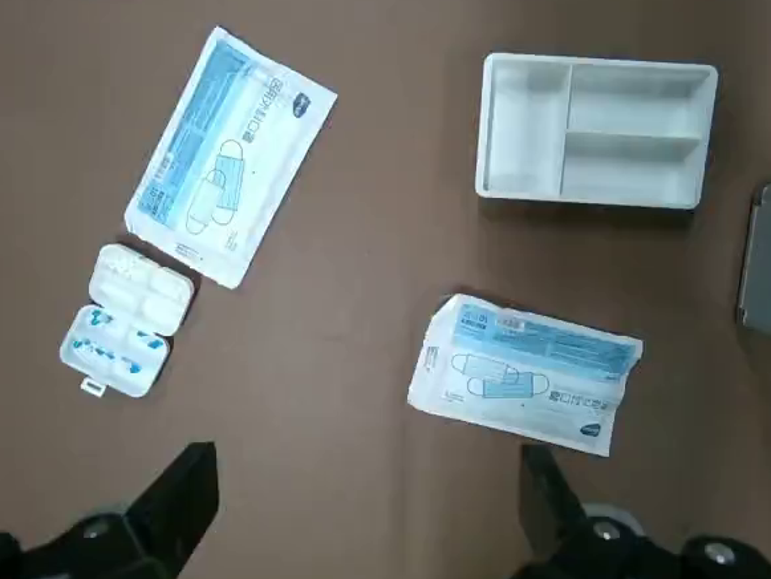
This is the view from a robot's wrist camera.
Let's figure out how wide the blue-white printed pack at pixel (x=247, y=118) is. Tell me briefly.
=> 14.5 cm wide.
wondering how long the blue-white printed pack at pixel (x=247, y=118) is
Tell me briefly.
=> Looks like 24.0 cm.
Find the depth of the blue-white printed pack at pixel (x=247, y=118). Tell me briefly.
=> The blue-white printed pack at pixel (x=247, y=118) sits about 55.4 cm away.
